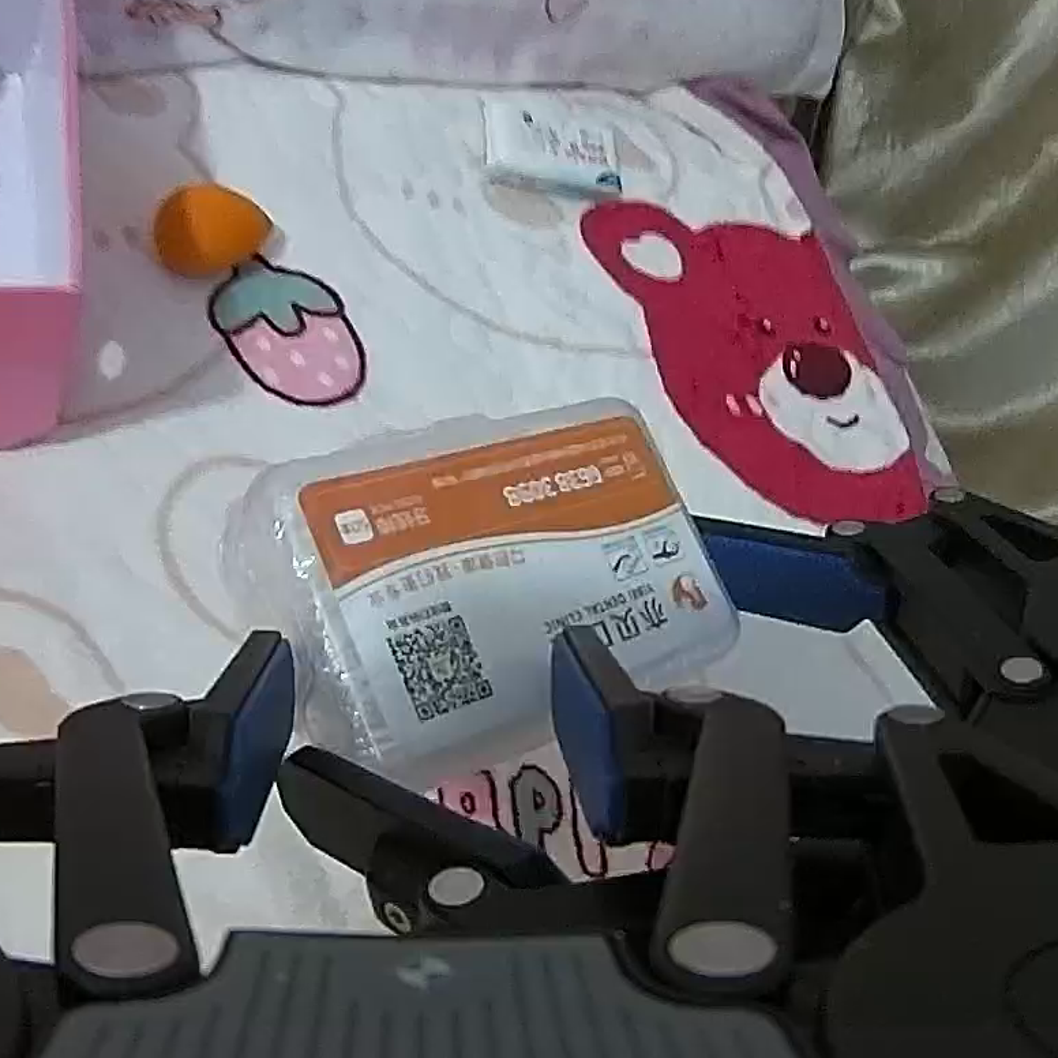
the orange ball_width (inches) = 1.8
camera depth of the orange ball (inches) = 16.5
